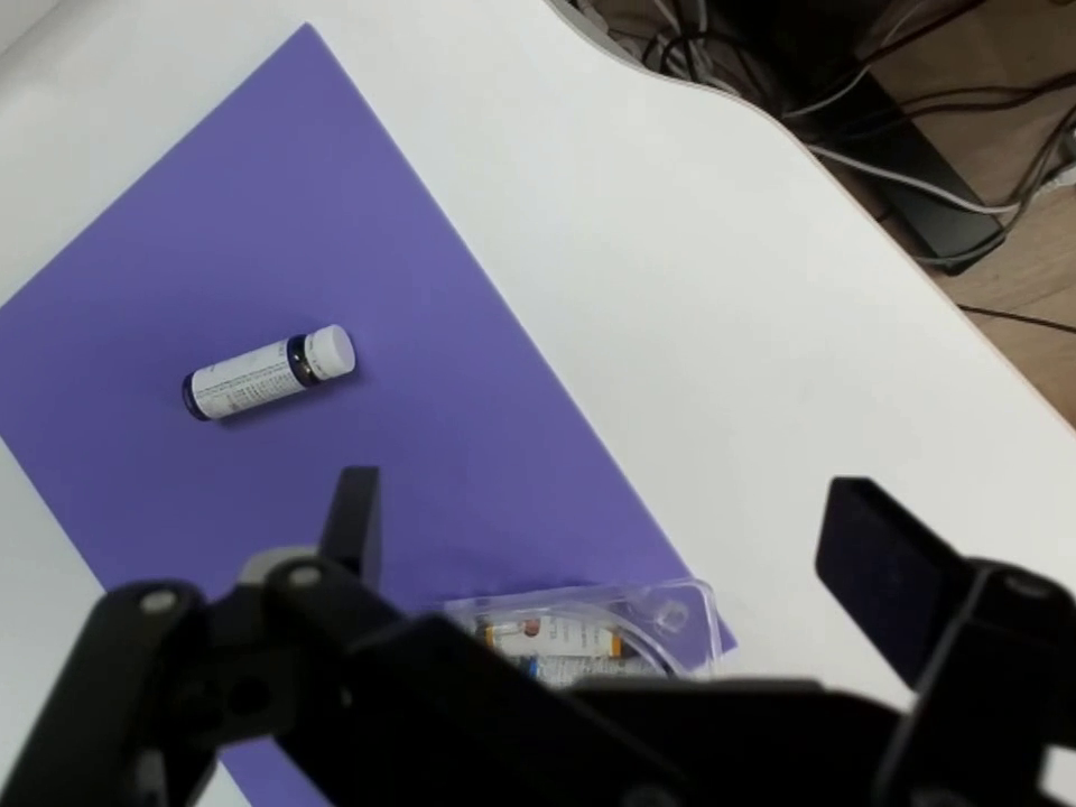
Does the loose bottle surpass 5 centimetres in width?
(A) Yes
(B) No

(B) No

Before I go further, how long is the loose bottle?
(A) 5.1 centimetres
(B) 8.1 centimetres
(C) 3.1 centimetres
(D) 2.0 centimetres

(B) 8.1 centimetres

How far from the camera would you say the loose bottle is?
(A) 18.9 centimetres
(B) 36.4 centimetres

(B) 36.4 centimetres

